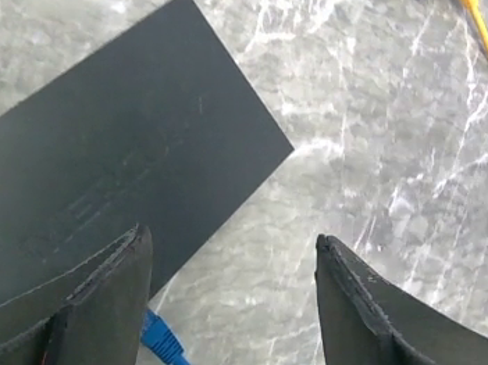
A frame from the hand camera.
[INFO] tool tip to the switch: 0.10 metres
[INFO] gripper advance needed to reach the plug: 0.02 metres
[INFO] the plug left/right of gripper: left
